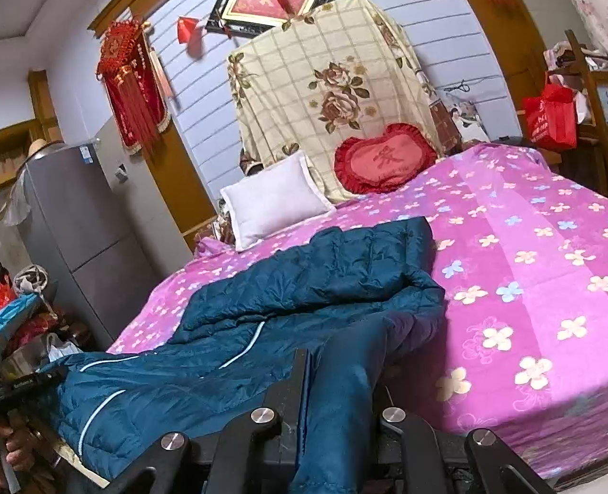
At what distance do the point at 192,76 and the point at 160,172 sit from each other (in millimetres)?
631

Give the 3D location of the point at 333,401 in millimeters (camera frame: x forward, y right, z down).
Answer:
(78, 9, 46)

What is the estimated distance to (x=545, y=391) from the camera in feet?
0.543

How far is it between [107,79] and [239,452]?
88.17 inches

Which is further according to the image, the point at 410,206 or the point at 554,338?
the point at 410,206

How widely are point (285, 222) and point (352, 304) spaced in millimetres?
822

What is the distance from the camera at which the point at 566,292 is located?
0.240m

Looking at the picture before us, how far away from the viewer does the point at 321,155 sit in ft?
4.344

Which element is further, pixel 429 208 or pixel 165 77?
pixel 165 77

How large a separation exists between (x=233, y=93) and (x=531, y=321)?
145.0cm

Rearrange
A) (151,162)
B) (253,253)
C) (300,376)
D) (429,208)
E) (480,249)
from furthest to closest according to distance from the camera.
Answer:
1. (151,162)
2. (253,253)
3. (429,208)
4. (480,249)
5. (300,376)

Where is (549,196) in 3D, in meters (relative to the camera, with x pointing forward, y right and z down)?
(0.469, 0.526, -0.132)

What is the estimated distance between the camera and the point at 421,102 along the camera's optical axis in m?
1.066

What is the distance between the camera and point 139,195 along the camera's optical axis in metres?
1.823

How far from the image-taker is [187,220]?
176.7 cm

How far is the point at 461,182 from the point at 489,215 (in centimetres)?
33.7

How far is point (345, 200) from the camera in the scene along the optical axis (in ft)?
4.163

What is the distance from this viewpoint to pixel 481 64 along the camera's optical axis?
1032 millimetres

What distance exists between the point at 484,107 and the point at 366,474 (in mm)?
1555

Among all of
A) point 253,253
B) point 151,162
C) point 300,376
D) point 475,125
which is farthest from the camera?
point 151,162

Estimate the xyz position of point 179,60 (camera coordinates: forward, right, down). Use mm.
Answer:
(1390, -747, -1138)

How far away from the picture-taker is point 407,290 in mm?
325
